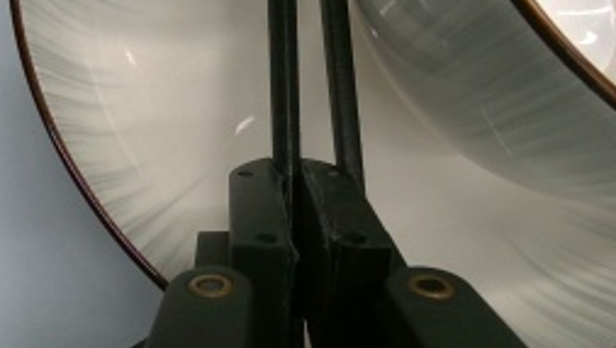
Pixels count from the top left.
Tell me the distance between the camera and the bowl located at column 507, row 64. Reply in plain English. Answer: It's about 85 mm away.
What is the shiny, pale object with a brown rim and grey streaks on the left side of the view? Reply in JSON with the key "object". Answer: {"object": "a dish, such as a bowl or plate"}
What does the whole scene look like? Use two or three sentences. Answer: Black gripper parts fill the bottom middle of the view, with two thin dark rods reaching up from them. Behind them are large, shiny, cream-coloured dishes with brown rims and faint grey streaks near their edges. A plain bluish-grey surface shows at the left.
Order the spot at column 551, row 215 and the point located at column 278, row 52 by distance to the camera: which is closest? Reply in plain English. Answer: The closer one is the point located at column 278, row 52.
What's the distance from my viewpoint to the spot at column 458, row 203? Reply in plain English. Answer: 147 mm from the camera.
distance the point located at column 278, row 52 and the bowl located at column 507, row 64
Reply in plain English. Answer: Approximately 40 mm.
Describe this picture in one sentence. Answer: A black gripper with two thin dark rods is seen up close in front of glossy, pale, brown-rimmed dishes.
